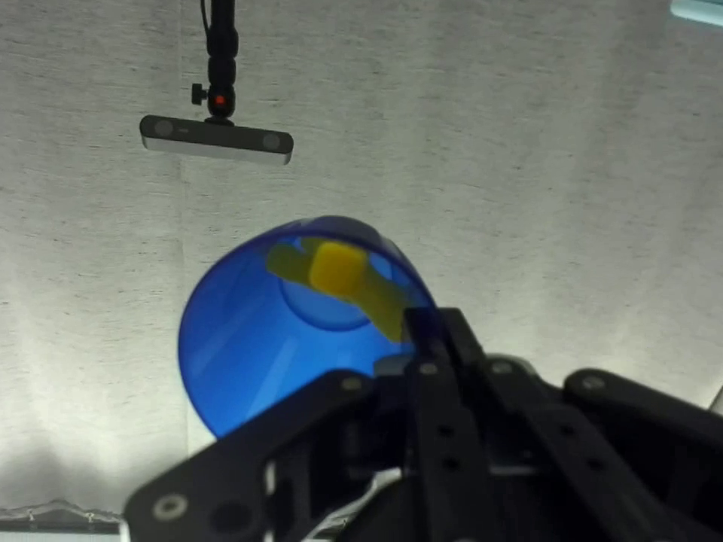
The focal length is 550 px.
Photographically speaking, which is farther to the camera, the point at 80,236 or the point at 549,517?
the point at 80,236

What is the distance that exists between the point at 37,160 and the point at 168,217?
0.846ft

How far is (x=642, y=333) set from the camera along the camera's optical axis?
1379 mm

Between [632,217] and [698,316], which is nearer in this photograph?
[632,217]

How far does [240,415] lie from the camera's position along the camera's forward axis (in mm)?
175

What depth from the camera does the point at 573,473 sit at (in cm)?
8.8

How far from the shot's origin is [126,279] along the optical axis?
115.8 centimetres

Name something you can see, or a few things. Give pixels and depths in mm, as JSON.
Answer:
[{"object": "translucent blue cup", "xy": [265, 354], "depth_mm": 191}]

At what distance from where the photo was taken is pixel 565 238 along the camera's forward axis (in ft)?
3.997

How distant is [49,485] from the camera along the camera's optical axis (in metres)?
1.465

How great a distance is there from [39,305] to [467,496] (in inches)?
51.42

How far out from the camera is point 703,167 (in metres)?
1.157

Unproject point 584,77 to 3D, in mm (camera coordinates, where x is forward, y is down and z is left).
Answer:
(1045, -355, -408)

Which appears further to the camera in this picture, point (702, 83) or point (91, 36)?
point (702, 83)

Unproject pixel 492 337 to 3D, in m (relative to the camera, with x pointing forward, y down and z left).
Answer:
(1.348, 0.160, -0.314)

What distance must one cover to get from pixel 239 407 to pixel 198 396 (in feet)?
0.055

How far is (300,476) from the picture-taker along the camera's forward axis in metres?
0.105

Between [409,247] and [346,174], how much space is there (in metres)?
0.217
